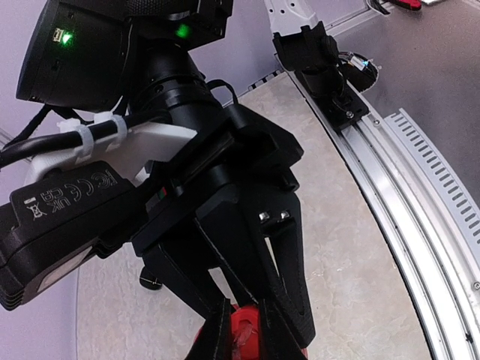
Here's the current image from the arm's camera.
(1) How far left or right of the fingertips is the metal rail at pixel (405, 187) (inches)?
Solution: right 8.6
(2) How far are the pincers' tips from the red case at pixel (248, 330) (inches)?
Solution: 0.3
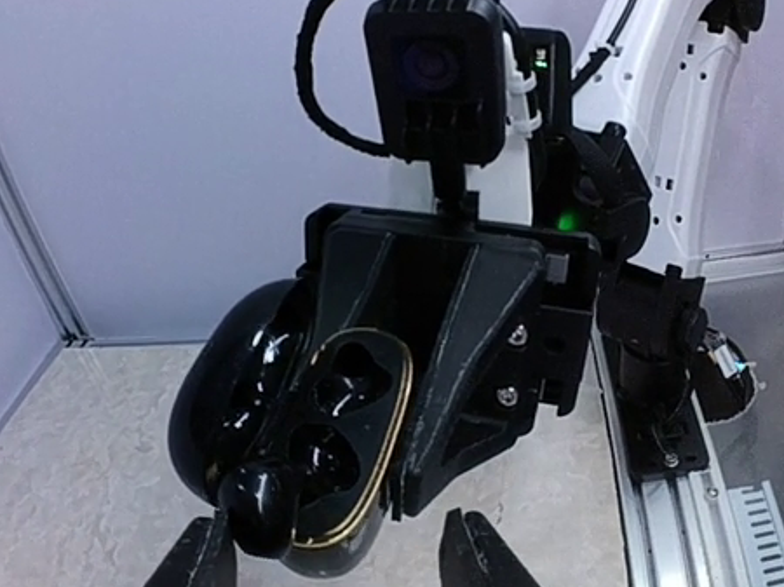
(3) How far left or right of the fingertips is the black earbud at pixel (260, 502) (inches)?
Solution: left 0.5
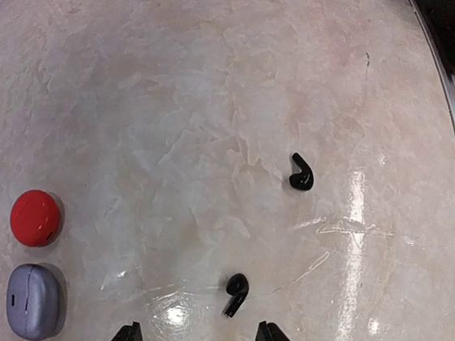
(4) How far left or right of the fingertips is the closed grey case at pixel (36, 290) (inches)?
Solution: left 4.8
